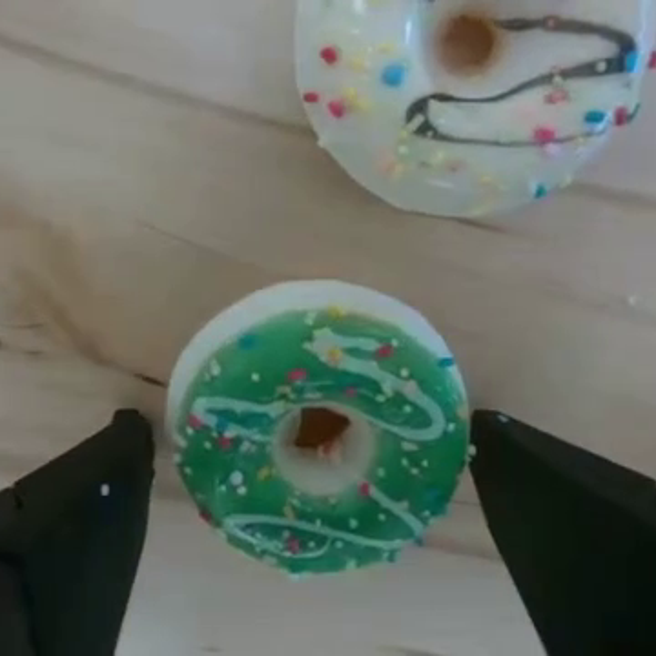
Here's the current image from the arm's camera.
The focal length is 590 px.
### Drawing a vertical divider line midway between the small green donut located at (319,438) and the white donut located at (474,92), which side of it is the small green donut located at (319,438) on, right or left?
left

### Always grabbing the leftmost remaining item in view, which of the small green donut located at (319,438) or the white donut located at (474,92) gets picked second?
the white donut

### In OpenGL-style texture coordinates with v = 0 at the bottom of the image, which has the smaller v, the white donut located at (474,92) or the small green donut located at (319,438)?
the small green donut

